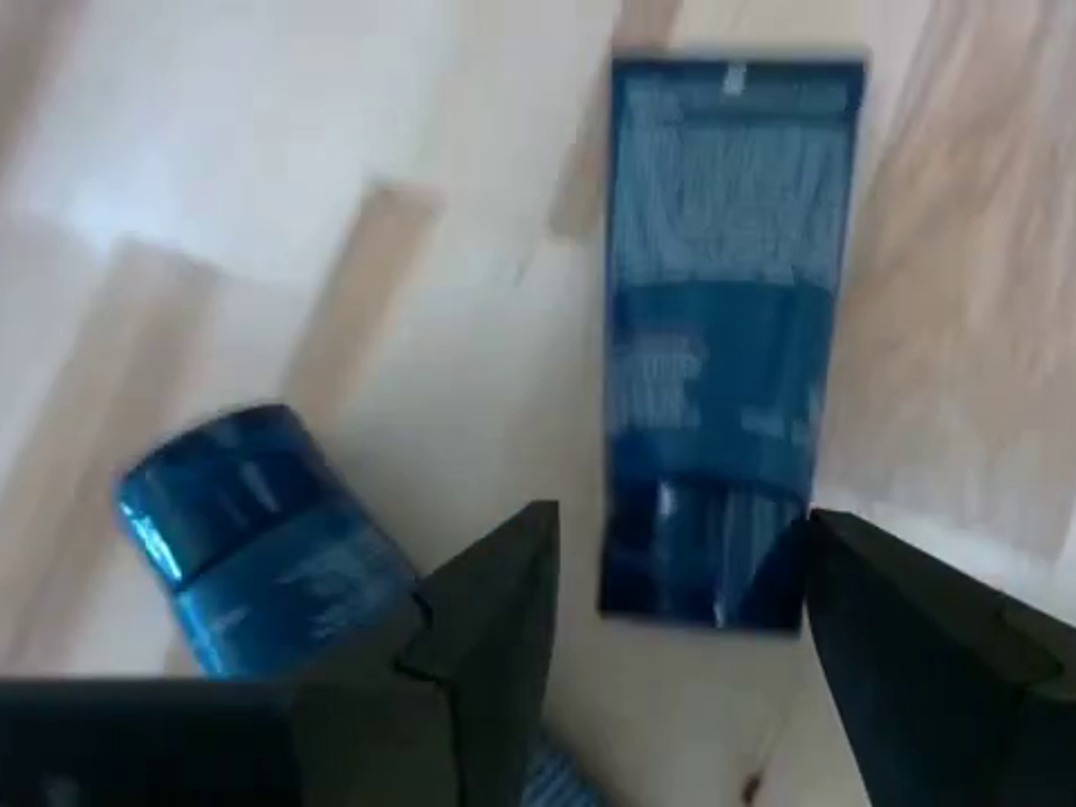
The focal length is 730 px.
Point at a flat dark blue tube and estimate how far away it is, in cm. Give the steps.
Position in the image: (729, 337)
Edges: (605, 334), (829, 344)
Span in pixels = √((829 − 605)² + (344 − 334)²) = 224 px
Physical span ≈ 3.3 cm
Distance from the camera = focal length × physical span ÷ span in pixels = 730 × 3.3 ÷ 224 = 10.8 cm
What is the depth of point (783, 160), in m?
0.117
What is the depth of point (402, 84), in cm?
13.8
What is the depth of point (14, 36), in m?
0.149
